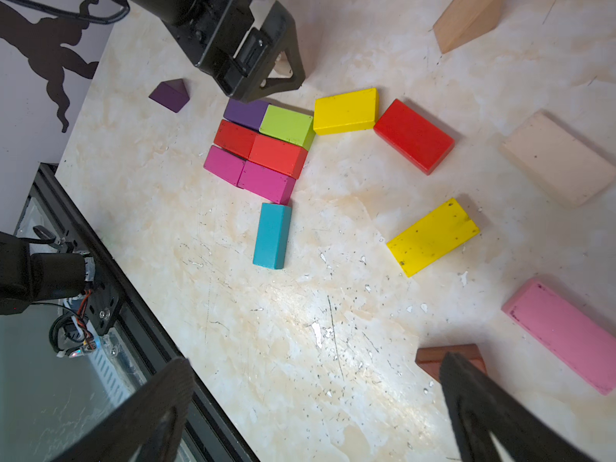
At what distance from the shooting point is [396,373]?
216 mm

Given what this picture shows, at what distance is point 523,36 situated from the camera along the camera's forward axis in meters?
0.193

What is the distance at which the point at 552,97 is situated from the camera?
0.183 meters

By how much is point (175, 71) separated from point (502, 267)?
0.466 meters

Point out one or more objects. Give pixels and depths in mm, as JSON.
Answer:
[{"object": "brown triangle", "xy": [430, 354], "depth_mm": 190}]

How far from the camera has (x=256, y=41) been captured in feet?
0.609

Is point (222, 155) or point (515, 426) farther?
point (222, 155)

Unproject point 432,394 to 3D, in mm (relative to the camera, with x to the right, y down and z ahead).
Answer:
(98, 118, 203)

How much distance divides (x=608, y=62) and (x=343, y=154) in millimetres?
196

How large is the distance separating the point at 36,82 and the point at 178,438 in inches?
27.97

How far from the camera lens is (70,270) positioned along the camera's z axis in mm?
386

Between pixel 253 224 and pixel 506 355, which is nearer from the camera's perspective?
pixel 506 355

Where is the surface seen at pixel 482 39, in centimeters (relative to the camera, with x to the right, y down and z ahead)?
(14.5, -14.9, 20.6)

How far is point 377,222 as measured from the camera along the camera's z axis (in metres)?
0.233

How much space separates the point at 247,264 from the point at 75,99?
1.895 ft

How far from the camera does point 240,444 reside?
27.7 centimetres

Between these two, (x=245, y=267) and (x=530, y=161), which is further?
(x=245, y=267)

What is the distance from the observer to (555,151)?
0.168 m
